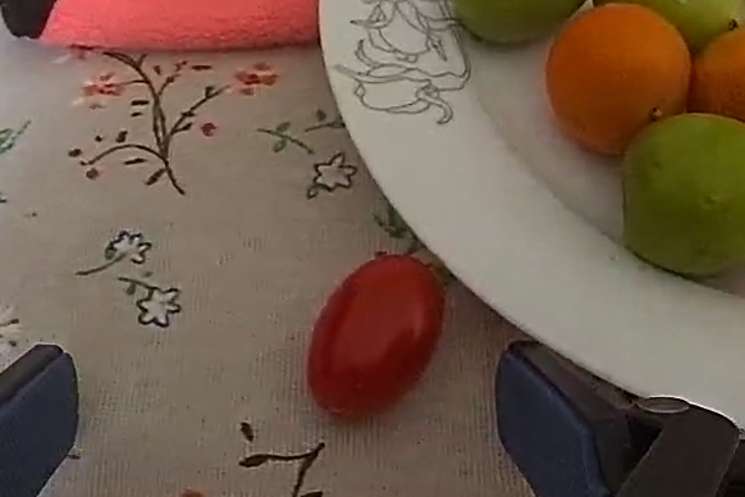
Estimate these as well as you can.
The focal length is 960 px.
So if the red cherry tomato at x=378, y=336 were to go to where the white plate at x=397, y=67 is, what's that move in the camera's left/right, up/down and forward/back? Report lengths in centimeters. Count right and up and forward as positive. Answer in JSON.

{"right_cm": 0.7, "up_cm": 4.7, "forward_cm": 4.1}

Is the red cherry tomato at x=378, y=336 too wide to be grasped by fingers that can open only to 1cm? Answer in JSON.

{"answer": true}

